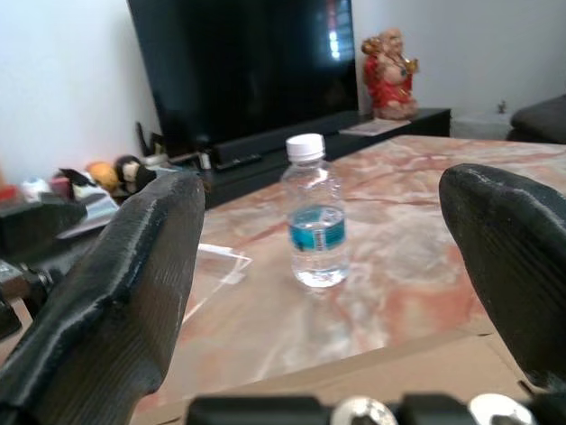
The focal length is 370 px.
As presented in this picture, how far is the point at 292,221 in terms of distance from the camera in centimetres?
31.0

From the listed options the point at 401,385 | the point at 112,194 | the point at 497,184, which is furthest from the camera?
the point at 112,194

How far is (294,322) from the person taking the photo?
29.3 cm

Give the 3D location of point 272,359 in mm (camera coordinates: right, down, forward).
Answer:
(-8, 104, 260)

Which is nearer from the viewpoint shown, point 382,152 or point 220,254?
point 220,254

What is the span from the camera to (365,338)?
265 millimetres

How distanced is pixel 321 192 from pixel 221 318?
0.446 ft

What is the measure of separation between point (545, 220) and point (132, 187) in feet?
4.427

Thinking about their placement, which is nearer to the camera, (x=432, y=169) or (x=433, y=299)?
(x=433, y=299)

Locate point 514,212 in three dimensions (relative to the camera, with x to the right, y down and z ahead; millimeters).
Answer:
(44, 0, 69)

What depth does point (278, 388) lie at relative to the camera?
0.227 metres

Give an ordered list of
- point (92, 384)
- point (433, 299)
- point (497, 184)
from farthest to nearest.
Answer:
point (433, 299), point (497, 184), point (92, 384)

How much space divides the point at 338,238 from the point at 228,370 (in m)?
0.134

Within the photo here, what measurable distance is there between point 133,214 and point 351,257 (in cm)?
31.9

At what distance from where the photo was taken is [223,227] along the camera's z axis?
489 millimetres

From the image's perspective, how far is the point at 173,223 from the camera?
70mm

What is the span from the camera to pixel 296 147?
0.951 feet

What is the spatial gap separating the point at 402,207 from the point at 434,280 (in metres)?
0.156

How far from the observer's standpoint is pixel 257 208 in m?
0.532

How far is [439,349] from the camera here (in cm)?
22.9

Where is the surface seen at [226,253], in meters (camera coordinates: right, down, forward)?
(-0.065, 0.046, 0.415)

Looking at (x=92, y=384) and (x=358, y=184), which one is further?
(x=358, y=184)

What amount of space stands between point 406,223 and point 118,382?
1.290 ft
